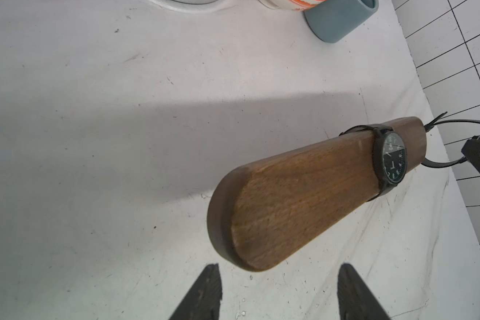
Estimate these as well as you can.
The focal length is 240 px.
Seen from the gripper's frame, the fingertips reach the blue-grey cup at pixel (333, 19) by moving 77 millimeters to the right, 71 millimeters up and 285 millimeters forward.
The sideways correction needed to align the end effector with the black watch is 93 millimeters to the right.
Along where the gripper points, the separation between its tips and the black watch is 108 millimeters.
